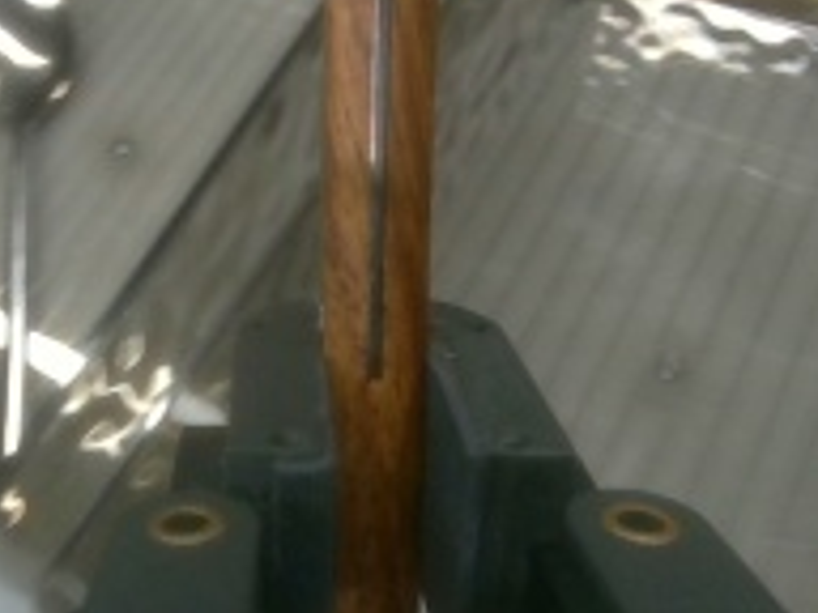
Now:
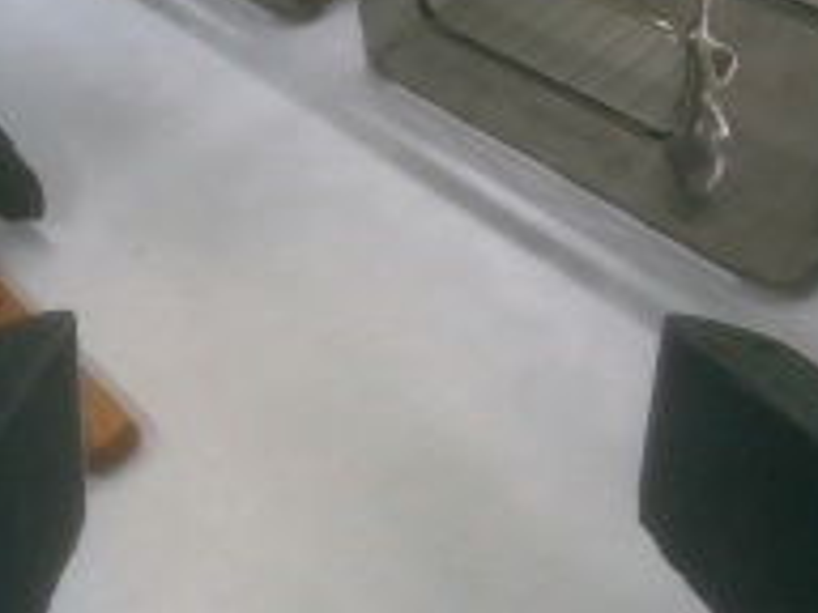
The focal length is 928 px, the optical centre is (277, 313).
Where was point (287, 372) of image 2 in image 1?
out of view
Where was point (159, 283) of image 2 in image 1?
out of view
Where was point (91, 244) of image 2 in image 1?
out of view
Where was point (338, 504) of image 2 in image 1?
out of view
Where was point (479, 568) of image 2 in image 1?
out of view
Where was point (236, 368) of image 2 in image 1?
out of view
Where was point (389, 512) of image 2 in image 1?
out of view
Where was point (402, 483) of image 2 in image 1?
out of view
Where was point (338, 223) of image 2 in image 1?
out of view
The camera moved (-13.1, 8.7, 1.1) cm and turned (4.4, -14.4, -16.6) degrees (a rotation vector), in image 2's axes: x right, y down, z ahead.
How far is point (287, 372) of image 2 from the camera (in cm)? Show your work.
Match in image 1: out of view, so can't triangulate
Estimated depth ≈ 23.1 cm
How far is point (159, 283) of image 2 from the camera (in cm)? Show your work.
Match in image 1: out of view, so can't triangulate
Estimated depth ≈ 25.7 cm
